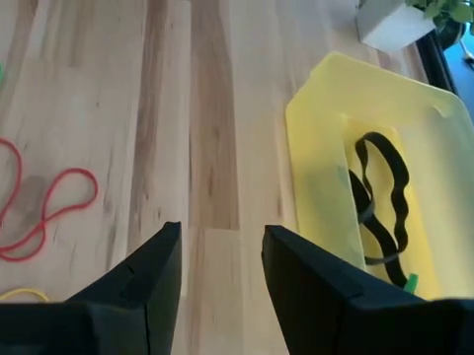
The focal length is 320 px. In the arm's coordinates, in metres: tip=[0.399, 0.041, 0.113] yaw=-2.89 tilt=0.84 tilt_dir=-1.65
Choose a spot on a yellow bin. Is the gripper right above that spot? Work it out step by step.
Yellow bin: pixel (355, 99)
Spot straight below the gripper: (151, 275)
Gap right in the picture ≈ 0.193 m
Gap up in the picture ≈ 0.179 m
Picture right, in the arm's axes = (cos(yaw), sin(yaw)) = (cos(-2.89), sin(-2.89)) = (-0.969, -0.249)
Picture up, in the arm's axes = (-sin(yaw), cos(yaw)) = (0.249, -0.969)
Move = gap right × picture right + gap up × picture up = 0.193 × (-0.969, -0.249) + 0.179 × (0.249, -0.969) = (-0.142, -0.222) m
Target = tip + move = (0.399, 0.041) + (-0.142, -0.222) = (0.257, -0.181) m
Length of the move = √((-0.142)² + (-0.222)²) = 0.264 m
Lined up (within 0.02 m)? 0.264 ≥ 0.02, so no
